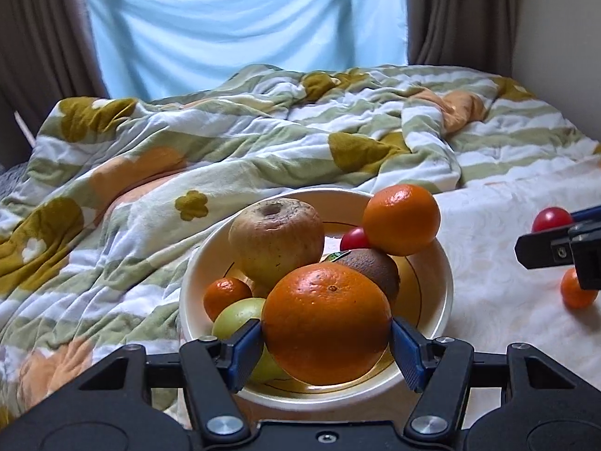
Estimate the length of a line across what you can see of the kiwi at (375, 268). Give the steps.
True size ~ 4.1 cm
Opposite edges: (350, 250), (399, 286)
Apparent size = sqrt((399 - 350)**2 + (286 - 250)**2) = 61 px
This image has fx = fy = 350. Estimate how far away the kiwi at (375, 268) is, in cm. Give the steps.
Distance = focal length * true size / apparent size = 350 * 4.1 / 61 = 23.5 cm
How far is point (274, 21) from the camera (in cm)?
115.3
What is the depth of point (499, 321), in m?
0.236
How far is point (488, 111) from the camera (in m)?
0.853
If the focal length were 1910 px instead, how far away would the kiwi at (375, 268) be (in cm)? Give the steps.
Distance = focal length * true size / apparent size = 1910 * 4.1 / 61 = 128.4 cm
